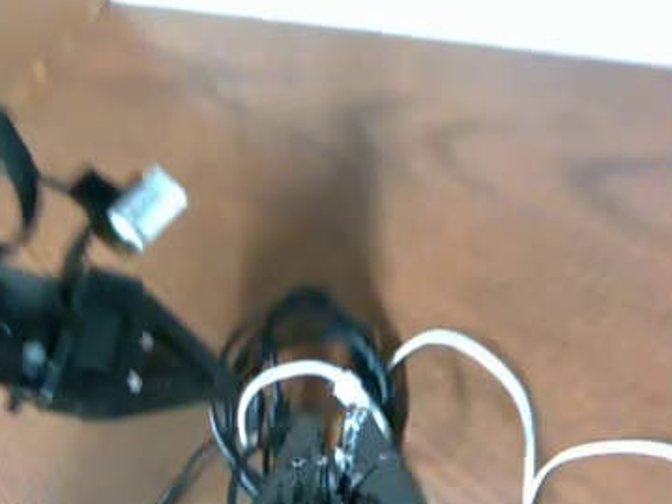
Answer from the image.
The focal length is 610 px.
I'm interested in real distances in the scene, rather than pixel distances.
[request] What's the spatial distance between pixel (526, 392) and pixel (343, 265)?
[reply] Around 16 centimetres.
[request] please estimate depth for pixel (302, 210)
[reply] Maybe 48 centimetres.
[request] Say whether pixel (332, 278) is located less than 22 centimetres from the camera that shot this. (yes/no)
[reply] No
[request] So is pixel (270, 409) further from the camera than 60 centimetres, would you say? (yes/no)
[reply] No
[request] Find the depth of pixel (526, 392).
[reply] 34 centimetres from the camera.
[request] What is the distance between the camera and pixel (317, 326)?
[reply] It's 42 centimetres away.
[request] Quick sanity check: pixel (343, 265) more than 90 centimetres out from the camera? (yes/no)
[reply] No
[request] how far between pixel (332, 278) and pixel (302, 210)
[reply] About 7 centimetres apart.
